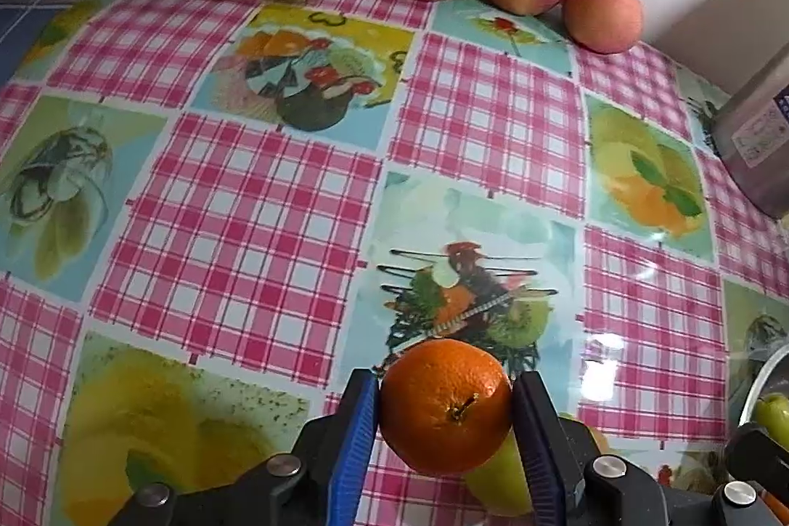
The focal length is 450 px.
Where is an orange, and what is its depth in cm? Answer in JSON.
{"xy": [446, 396], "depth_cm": 10.5}
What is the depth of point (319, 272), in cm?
20.6
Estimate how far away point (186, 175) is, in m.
0.204
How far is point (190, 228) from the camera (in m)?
0.195
